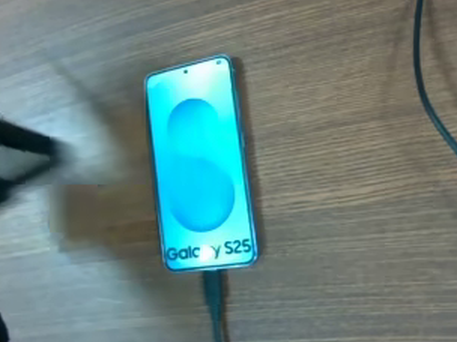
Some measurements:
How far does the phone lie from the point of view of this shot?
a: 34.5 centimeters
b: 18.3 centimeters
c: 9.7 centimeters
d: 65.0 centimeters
a
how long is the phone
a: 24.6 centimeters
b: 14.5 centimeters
b
